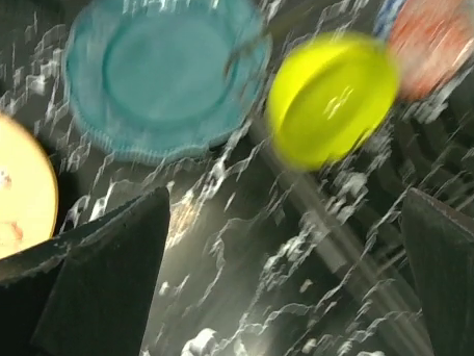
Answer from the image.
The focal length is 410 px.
### How big is the sideways gap from the hand to the teal plate at (151, 46), and which way? Answer in a sentence.
Taken left-right from the claw, the teal plate at (151, 46) is located 135 mm to the left.

### The lime-yellow bowl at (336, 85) sits on which side of the fingers, left or right? Answer in a sentence.
In the photo, the lime-yellow bowl is found to the right of the gripper.

### how much to nudge the hand left or right for the peach floral plate at (3, 184)
Answer in a sentence.
The lateral move that lines the hand up with the peach floral plate at (3, 184) is 261 mm to the left.

